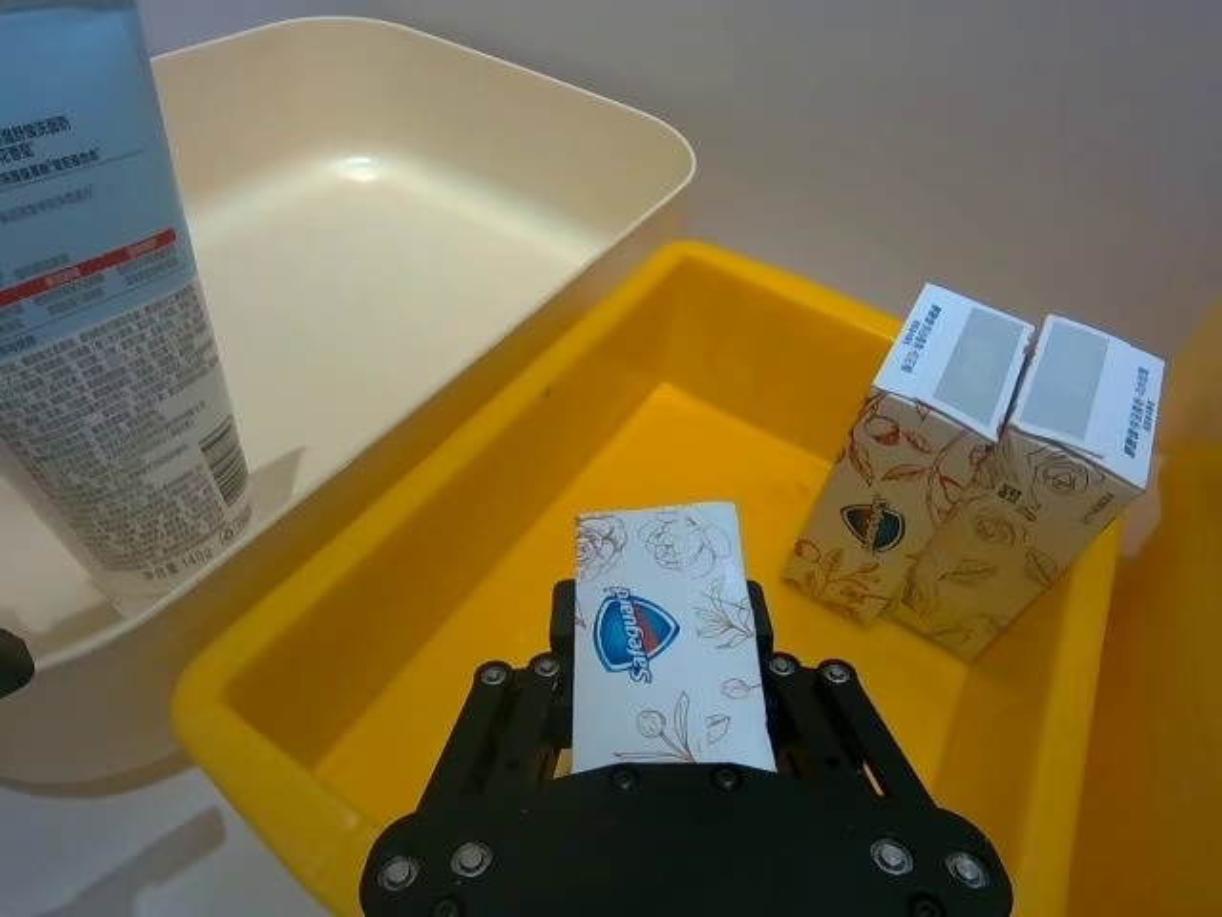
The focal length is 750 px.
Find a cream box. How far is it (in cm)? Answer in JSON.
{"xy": [663, 675], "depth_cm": 14.2}
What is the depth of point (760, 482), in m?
0.307
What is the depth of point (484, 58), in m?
0.383
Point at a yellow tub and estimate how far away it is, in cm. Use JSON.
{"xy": [631, 430], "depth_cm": 32.2}
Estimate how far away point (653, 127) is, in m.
0.352
